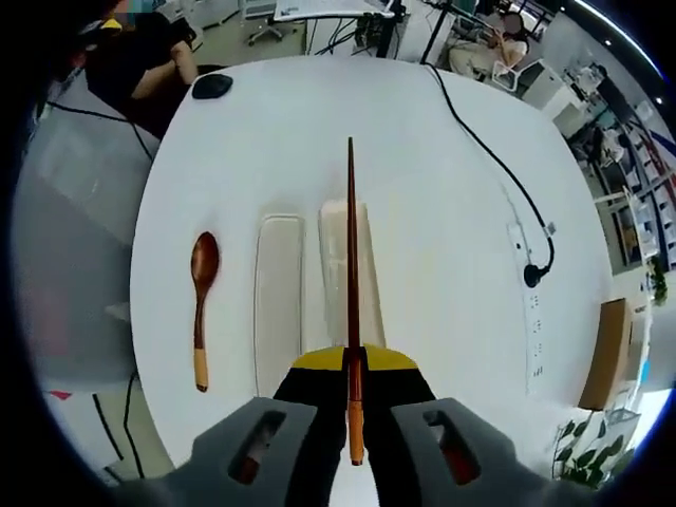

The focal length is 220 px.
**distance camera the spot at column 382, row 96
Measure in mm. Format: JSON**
{"answer_mm": 336}

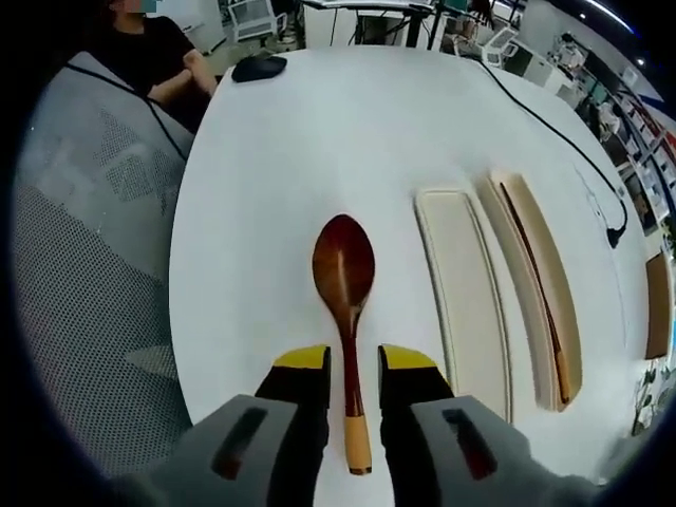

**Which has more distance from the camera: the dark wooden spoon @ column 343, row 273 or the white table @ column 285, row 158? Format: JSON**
{"answer": "white table"}

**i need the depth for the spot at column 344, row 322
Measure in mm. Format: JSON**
{"answer_mm": 131}

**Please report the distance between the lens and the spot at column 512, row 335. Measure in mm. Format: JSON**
{"answer_mm": 132}

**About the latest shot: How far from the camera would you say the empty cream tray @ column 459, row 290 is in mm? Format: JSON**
{"answer_mm": 146}

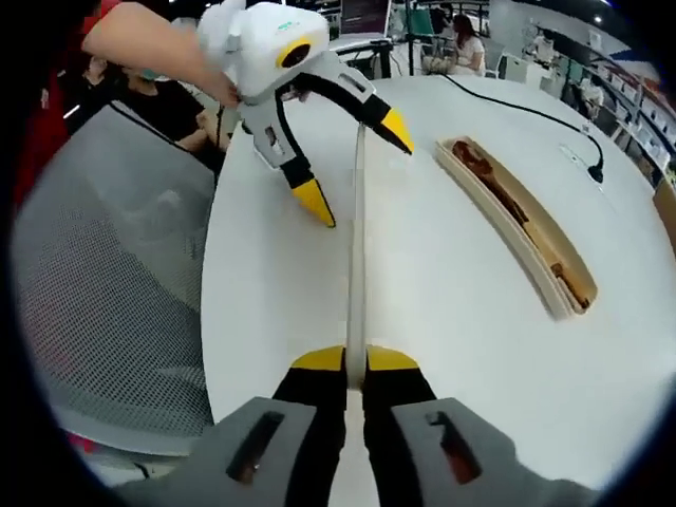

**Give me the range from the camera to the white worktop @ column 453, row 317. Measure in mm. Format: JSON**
{"answer_mm": 139}

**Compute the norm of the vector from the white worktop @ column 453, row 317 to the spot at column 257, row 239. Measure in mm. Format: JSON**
{"answer_mm": 188}

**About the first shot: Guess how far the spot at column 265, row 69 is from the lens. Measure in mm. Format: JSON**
{"answer_mm": 337}

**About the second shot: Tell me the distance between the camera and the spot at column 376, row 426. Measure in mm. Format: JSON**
{"answer_mm": 110}

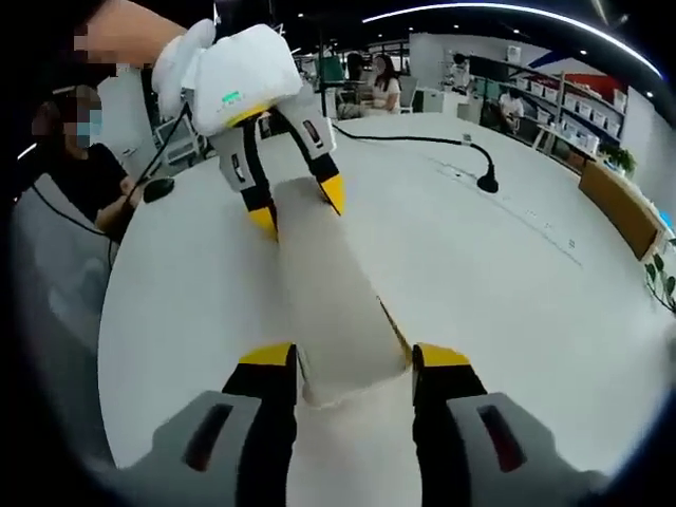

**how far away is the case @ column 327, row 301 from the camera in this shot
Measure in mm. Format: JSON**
{"answer_mm": 140}

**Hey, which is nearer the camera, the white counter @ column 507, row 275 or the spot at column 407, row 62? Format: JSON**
{"answer": "white counter @ column 507, row 275"}

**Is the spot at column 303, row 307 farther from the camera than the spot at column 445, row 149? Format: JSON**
{"answer": false}

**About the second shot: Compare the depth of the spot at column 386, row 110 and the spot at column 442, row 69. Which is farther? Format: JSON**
{"answer": "spot at column 442, row 69"}

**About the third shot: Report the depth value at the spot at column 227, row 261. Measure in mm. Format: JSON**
{"answer_mm": 200}

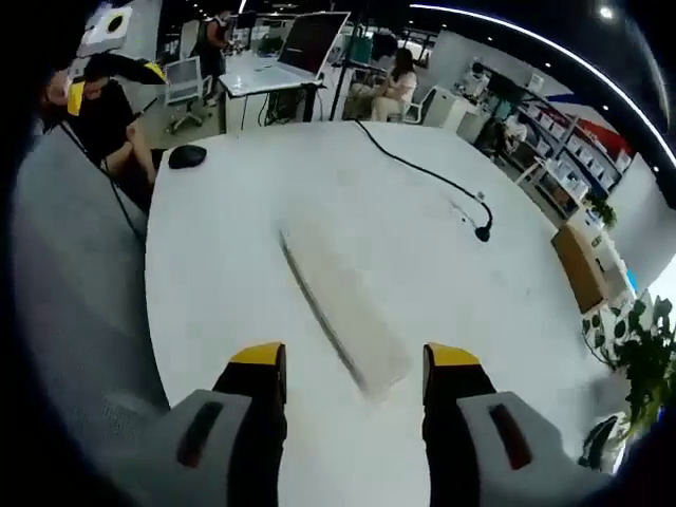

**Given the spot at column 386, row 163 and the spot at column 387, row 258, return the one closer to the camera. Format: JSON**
{"answer": "spot at column 387, row 258"}

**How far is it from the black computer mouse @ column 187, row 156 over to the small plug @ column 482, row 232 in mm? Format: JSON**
{"answer_mm": 648}

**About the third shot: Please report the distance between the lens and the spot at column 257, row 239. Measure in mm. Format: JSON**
{"answer_mm": 209}

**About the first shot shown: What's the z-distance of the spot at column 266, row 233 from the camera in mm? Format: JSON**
{"answer_mm": 238}

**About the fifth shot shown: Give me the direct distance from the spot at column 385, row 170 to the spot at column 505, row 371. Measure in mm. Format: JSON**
{"answer_mm": 472}

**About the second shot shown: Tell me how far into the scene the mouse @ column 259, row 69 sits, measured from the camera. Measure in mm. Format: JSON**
{"answer_mm": 249}

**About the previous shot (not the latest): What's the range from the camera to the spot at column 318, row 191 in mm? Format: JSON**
{"answer_mm": 226}

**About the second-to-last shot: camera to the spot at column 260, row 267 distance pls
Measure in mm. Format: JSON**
{"answer_mm": 198}

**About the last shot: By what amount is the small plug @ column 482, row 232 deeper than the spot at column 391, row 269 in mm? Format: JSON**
{"answer_mm": 93}

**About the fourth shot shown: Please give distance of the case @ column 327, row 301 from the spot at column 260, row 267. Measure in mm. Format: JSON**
{"answer_mm": 93}

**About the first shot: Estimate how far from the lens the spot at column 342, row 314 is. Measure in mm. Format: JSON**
{"answer_mm": 220}

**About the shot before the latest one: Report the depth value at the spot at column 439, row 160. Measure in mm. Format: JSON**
{"answer_mm": 380}

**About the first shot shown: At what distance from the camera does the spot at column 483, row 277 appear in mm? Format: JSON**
{"answer_mm": 258}

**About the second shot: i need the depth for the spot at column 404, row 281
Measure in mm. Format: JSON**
{"answer_mm": 150}

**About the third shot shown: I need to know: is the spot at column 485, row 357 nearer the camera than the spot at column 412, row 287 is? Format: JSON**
{"answer": true}

